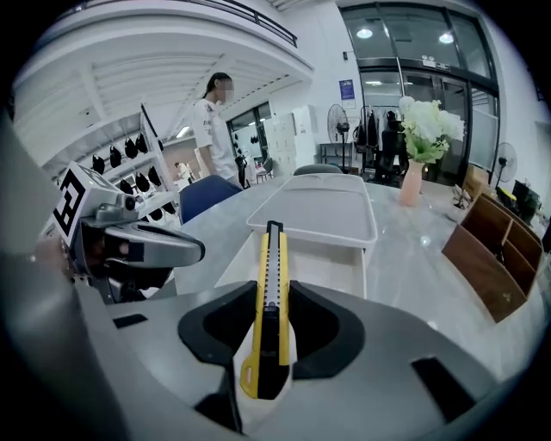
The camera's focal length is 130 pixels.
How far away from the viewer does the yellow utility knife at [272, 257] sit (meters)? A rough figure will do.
0.12
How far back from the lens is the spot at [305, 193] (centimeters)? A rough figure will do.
27
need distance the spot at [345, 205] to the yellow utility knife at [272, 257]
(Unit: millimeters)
164
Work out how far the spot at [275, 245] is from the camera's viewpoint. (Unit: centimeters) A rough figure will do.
13
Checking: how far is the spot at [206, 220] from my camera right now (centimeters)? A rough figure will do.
45
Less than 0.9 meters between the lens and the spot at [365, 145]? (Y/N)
N
